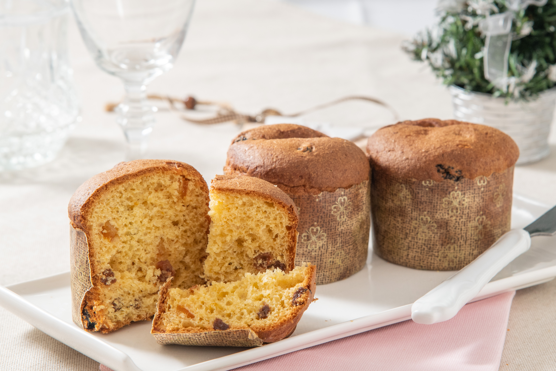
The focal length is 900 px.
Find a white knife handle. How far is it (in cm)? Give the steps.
Location: (469, 279)
Endpoints: (416, 321), (528, 233)
Apparent size = √((528 − 416)² + (321 − 233)²) = 142 px
Physical size ≈ 6.3 cm
Depth = focal length × physical size ÷ apparent size = 900 × 6.3 ÷ 142 = 39.9 cm
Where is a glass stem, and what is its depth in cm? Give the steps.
Location: (135, 119)
Endpoints: (134, 81), (137, 158)
Apparent size = √((137 − 134)² + (158 − 81)²) = 77 px
Physical size ≈ 5.0 cm
Depth = focal length × physical size ÷ apparent size = 900 × 5.0 ÷ 77 = 58.4 cm
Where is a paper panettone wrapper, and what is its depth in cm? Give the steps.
Location: (439, 218)
Endpoints: (373, 228), (511, 208)
Apparent size = √((511 − 373)² + (228 − 208)²) = 139 px
Physical size ≈ 6.8 cm
Depth = focal length × physical size ÷ apparent size = 900 × 6.8 ÷ 139 = 44.0 cm
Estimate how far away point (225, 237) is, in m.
0.401
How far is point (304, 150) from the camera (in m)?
0.419
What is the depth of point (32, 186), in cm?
59.4
